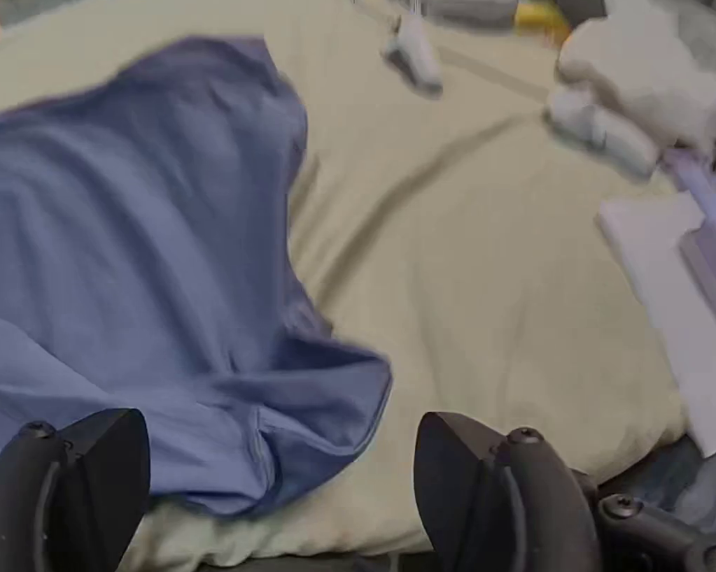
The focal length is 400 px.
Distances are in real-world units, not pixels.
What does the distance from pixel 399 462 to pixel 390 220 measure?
159mm

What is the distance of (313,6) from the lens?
1.779 feet

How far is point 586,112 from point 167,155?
40.8cm

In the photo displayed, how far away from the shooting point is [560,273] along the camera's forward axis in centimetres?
26.0

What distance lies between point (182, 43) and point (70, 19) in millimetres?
548

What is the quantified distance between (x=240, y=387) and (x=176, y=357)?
0.205 ft

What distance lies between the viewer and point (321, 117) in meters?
0.343

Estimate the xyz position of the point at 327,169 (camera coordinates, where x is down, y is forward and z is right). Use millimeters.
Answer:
(-90, 299, -22)

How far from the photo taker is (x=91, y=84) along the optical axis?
369mm

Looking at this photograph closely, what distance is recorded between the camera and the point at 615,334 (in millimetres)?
235

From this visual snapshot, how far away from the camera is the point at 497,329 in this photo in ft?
0.761

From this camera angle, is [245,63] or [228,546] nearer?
[228,546]

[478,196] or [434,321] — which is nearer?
[434,321]

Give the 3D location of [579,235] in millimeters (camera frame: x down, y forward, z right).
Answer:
(-34, 283, 175)

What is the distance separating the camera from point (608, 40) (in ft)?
1.287

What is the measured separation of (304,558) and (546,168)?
1.125 ft

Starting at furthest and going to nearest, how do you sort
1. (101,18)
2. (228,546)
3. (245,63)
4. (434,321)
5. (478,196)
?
(101,18), (245,63), (478,196), (434,321), (228,546)

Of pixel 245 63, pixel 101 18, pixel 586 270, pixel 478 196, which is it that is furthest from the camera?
pixel 101 18

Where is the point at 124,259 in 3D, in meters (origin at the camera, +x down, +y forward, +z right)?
(-0.015, 0.234, -0.155)

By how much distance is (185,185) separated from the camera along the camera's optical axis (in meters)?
0.275

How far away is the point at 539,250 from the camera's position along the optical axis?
27.0 cm

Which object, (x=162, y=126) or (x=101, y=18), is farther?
(x=101, y=18)

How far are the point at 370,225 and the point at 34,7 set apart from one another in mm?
4643
